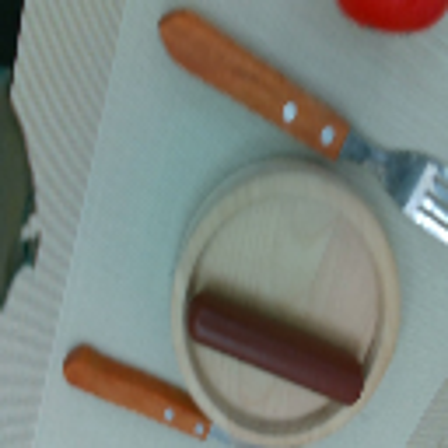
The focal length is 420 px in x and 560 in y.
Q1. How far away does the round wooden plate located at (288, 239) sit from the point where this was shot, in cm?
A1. 24.6 cm

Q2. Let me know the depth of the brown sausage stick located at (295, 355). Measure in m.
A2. 0.257 m

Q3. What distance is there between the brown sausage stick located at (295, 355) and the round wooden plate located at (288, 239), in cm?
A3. 5.4 cm

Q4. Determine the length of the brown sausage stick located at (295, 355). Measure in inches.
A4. 4.3 in

